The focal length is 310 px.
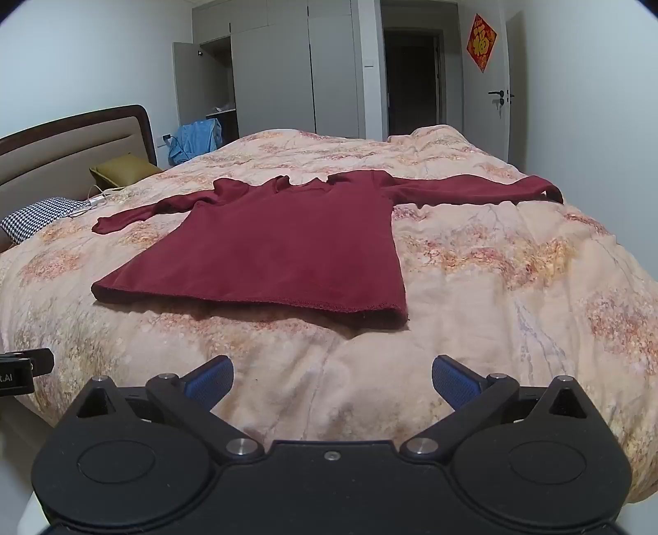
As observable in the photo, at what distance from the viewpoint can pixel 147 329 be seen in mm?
273

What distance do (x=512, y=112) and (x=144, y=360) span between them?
2994 mm

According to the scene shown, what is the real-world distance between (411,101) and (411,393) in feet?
14.782

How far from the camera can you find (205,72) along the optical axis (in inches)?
104.37

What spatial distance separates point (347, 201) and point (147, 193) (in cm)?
77.1

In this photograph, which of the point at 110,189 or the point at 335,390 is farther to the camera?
the point at 110,189

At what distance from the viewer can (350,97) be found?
2.568m

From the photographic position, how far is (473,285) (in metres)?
0.317

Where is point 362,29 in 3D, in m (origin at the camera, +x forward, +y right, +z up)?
(2.166, 0.275, 2.404)

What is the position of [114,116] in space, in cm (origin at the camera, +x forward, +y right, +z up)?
(152.0, -155.1, 117.7)

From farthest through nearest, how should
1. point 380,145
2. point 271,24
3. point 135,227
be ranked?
point 271,24, point 380,145, point 135,227

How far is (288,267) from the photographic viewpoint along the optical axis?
1.138 feet

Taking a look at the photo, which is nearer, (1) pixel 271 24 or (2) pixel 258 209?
(2) pixel 258 209

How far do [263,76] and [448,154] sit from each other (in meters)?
2.520

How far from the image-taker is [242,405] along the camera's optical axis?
0.221 m

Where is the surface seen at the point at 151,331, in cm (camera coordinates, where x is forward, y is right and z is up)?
(27.1, -18.5, -5.0)

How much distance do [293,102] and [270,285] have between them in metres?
2.944

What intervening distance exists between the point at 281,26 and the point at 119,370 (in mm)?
3279

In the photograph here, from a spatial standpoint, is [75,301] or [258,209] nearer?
[75,301]

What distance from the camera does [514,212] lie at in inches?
18.91

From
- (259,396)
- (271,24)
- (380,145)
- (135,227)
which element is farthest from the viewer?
(271,24)

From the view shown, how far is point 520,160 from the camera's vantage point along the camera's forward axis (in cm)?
219.2

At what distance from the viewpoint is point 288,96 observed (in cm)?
261.3
